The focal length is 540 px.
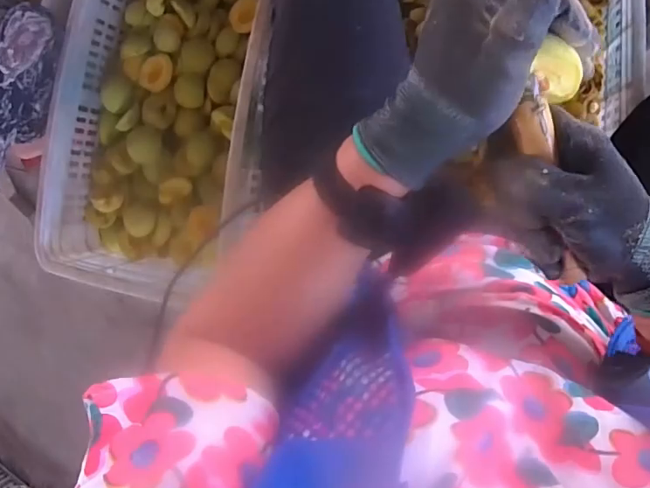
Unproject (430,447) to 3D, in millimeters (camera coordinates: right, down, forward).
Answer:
(43, 91, 226)

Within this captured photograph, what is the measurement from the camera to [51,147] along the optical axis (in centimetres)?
79.9

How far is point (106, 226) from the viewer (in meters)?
0.938

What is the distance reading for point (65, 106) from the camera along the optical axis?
0.806 metres

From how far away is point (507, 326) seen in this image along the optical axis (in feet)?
1.097

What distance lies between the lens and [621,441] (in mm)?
245

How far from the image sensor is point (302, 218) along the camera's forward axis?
0.313 m

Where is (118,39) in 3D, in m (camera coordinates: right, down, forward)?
(-0.405, -0.357, 0.895)

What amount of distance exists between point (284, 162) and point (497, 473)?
0.327m

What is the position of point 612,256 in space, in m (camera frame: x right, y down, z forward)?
(0.151, 0.007, 0.256)

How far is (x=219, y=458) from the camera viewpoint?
229 millimetres

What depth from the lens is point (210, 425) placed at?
9.73 inches

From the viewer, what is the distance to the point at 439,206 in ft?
1.033

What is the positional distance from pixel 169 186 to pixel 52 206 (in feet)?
0.699
